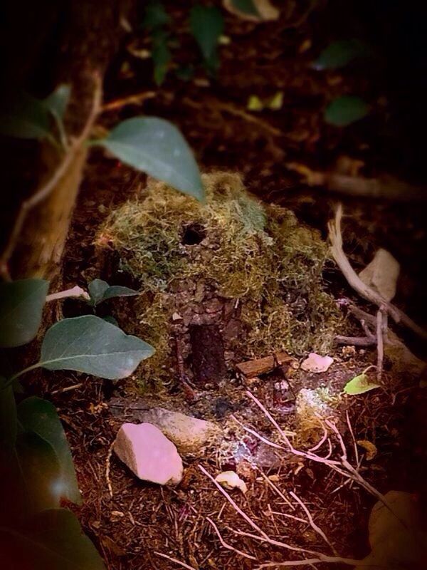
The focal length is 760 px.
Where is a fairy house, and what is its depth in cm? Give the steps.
Location: (218, 279)
Edges: (99, 232), (336, 324)
Size in the image = √((336 - 99)² + (324 - 232)²) = 254 px
Actual size ≈ 20.8 cm
Depth = focal length · actual size / size in the image = 760 · 20.8 / 254 = 62.2 cm
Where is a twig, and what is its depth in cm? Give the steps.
Location: (379, 344)
Edges: (379, 381), (380, 307)
Size in the image = √((380 - 379)² + (381 - 307)²) = 74 px
Actual size ≈ 5.8 cm
Depth = focal length · actual size / size in the image = 760 · 5.8 / 74 = 59.6 cm
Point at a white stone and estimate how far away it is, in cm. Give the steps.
Location: (183, 429)
Edges: (142, 413), (215, 441)
Size in the image = √((215 - 142)² + (441 - 413)²) = 78 px
Actual size ≈ 6.2 cm
Depth = focal length · actual size / size in the image = 760 · 6.2 / 78 = 60.4 cm
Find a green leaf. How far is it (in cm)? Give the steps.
Location: (92, 348)
Edges: (43, 342), (151, 355)
Size in the image = √((151 - 43)² + (355 - 342)²) = 109 px
Actual size ≈ 7.4 cm
Depth = focal length · actual size / size in the image = 760 · 7.4 / 109 = 51.6 cm
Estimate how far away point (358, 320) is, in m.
0.62
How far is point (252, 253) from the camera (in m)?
0.62
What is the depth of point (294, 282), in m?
0.63
